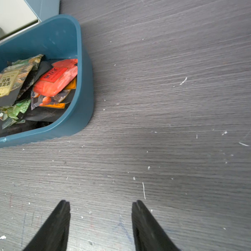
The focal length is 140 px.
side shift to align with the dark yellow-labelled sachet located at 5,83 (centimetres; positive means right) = -15.1
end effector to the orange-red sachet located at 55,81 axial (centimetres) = 13.5
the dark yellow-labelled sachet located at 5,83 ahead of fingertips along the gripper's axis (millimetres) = 151
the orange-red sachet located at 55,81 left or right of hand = left
